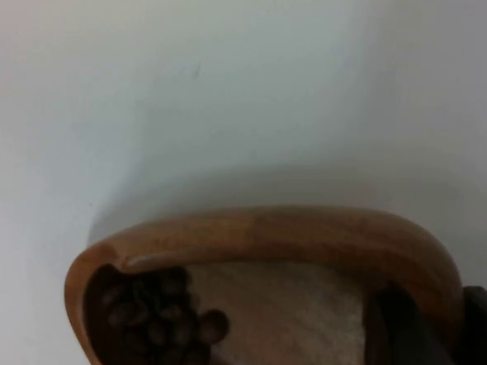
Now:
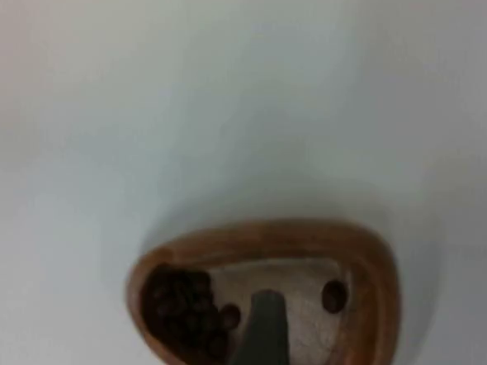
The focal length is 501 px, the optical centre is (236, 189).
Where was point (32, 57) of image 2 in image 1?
out of view
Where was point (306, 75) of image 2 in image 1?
out of view
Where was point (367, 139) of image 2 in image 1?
[408, 52]
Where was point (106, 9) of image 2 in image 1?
out of view
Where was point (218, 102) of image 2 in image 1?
out of view
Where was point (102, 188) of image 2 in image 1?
[5, 133]
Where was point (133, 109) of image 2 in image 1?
[43, 9]
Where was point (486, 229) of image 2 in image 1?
out of view
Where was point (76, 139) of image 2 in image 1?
out of view
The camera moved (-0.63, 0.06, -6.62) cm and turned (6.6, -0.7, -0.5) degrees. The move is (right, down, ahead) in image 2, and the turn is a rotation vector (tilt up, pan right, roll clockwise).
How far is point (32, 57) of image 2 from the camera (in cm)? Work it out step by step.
Same point in image 1: out of view, so can't triangulate
Depth by eye ≈ 20.6 cm
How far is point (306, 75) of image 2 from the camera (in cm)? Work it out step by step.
Same point in image 1: out of view, so can't triangulate
Depth by eye ≈ 19.4 cm
